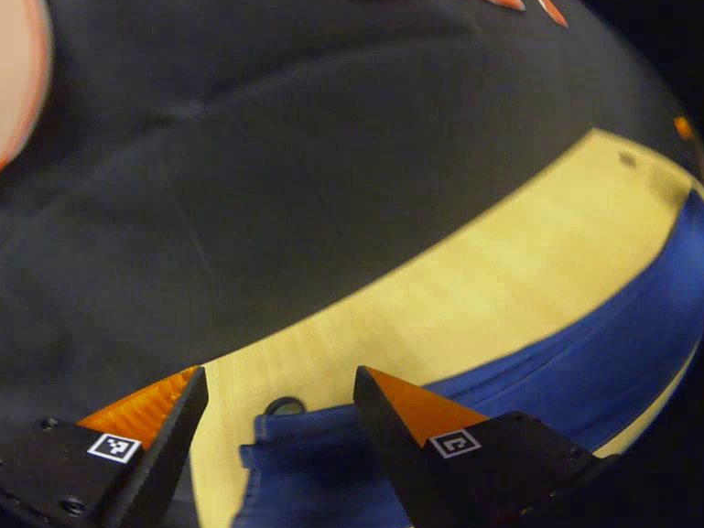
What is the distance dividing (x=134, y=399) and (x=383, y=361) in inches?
10.83

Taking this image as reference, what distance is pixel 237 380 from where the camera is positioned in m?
0.357

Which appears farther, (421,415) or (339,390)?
(339,390)

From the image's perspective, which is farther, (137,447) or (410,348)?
(410,348)

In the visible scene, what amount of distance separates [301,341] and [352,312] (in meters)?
0.084

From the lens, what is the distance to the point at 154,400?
9.5 centimetres

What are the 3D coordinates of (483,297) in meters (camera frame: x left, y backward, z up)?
(-0.170, -0.345, -0.049)

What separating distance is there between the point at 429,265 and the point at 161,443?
0.403 m

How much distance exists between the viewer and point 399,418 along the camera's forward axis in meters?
0.103

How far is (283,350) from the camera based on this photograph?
0.383 meters

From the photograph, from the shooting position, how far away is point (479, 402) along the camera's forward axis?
0.248 m

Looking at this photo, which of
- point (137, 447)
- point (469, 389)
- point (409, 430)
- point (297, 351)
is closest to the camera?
point (137, 447)

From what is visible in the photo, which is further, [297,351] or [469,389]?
[297,351]

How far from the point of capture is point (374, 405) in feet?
0.423

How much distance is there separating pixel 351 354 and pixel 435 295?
0.454ft

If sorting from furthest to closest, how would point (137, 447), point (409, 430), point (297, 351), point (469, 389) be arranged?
point (297, 351) → point (469, 389) → point (409, 430) → point (137, 447)

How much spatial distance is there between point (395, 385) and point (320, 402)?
0.685ft

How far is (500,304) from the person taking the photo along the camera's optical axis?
12.91 inches

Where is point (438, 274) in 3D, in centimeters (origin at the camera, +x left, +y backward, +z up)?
(-12.5, -40.5, -1.7)

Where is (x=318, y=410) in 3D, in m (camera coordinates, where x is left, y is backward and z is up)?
(0.028, -0.294, -0.188)

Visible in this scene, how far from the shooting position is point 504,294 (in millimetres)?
336

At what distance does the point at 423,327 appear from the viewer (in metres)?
0.345

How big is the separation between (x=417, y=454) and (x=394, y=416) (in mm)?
28
